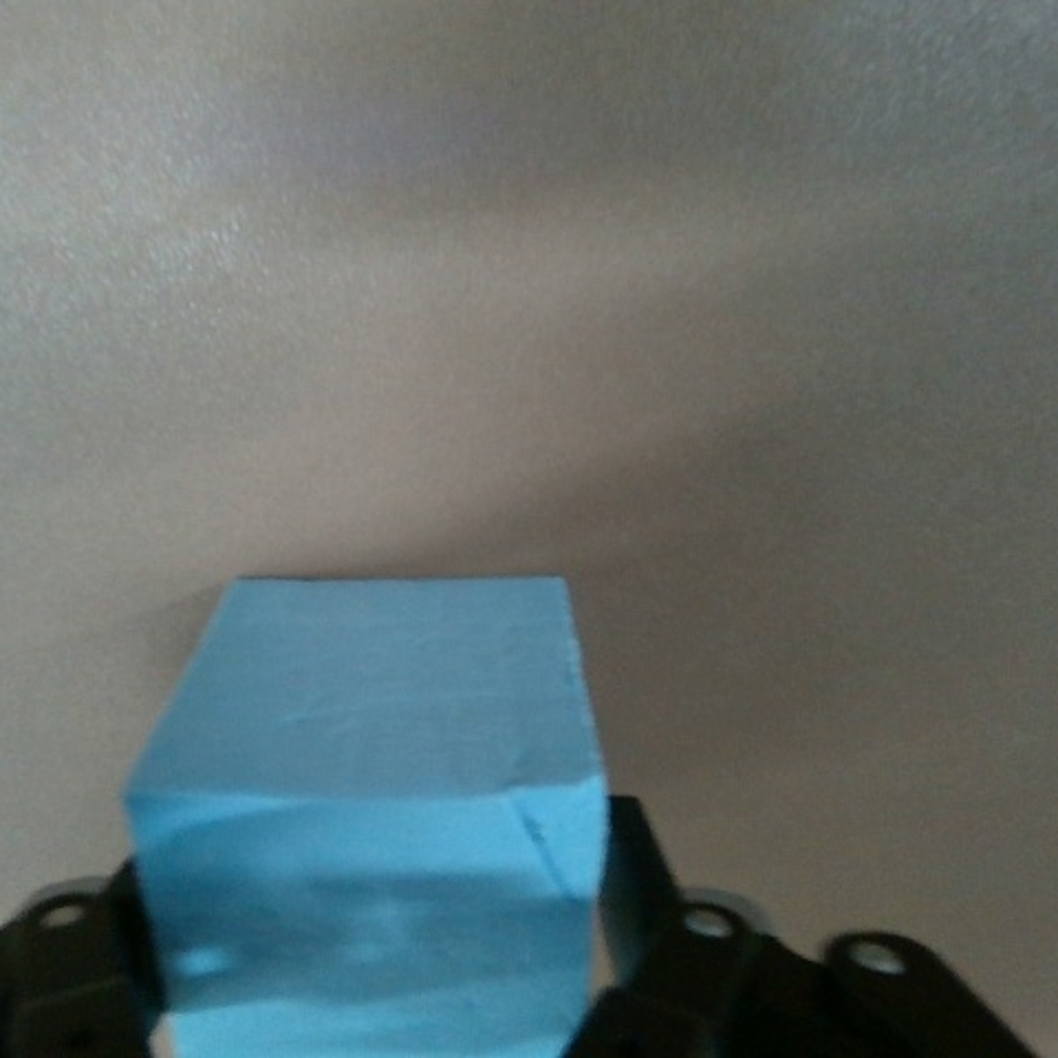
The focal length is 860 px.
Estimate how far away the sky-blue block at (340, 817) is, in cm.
10.5
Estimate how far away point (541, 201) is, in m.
0.13
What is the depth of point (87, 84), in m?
0.12
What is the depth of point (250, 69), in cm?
12.1
